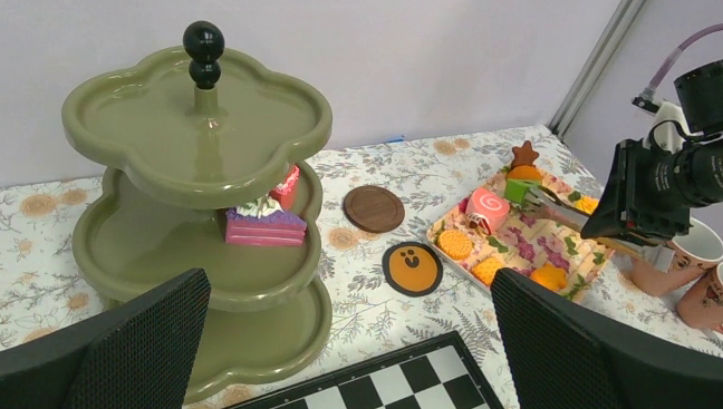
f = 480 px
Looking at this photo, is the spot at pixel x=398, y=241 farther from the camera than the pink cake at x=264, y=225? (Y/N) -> Y
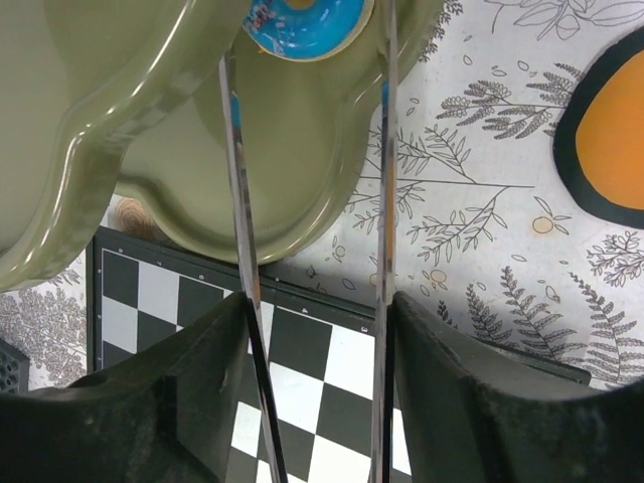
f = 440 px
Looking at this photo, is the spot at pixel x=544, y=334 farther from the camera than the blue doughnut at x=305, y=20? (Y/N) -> Y
